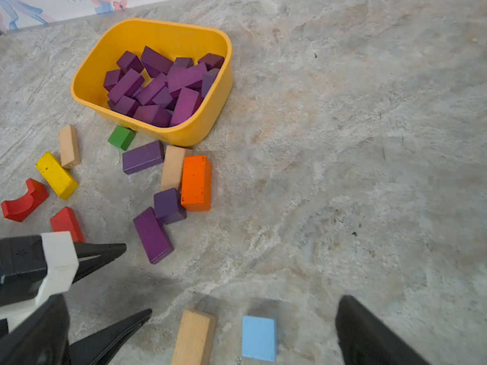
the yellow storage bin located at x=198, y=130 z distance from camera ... 375 mm
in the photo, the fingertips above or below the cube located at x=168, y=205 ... below
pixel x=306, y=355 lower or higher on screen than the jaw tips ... lower
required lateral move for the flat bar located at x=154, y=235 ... left
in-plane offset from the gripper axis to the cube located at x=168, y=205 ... left 53 mm, down 124 mm
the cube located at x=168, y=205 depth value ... 353 mm
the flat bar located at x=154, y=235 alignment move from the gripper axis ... left 73 mm, down 161 mm
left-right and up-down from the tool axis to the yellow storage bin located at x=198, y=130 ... left 16 mm, down 53 mm
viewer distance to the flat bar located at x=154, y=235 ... 359 mm
